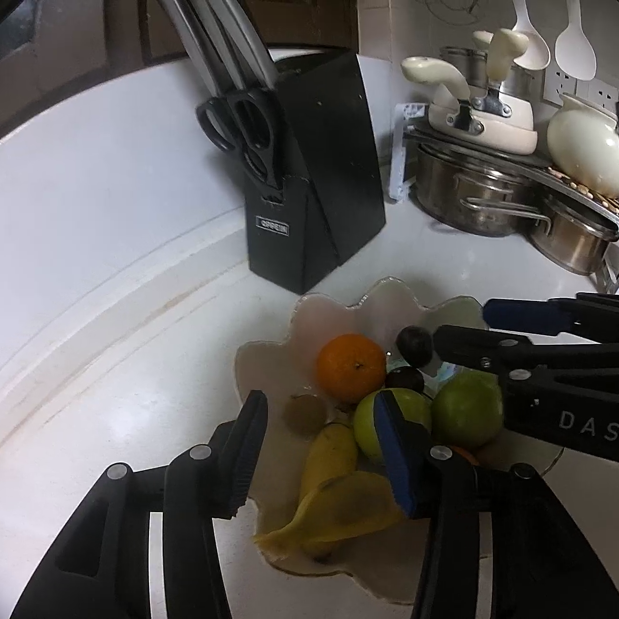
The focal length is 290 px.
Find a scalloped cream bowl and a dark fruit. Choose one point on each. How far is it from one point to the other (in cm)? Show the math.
Scalloped cream bowl: pixel (383, 562), depth ≈ 10.4 cm
Dark fruit: pixel (414, 340), depth ≈ 19.1 cm
Difference in the image plane ≈ 10.9 cm
Depth difference = 19.1 − 10.4 = 8.7 cm
Total distance = √(difference in the image plane² + depth difference²) = √(10.9² + 8.7²) = 13.9 cm
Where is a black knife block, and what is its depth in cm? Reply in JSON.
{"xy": [327, 214], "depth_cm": 25.5}
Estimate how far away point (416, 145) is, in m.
0.371
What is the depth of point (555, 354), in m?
0.077
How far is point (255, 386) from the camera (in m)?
0.166
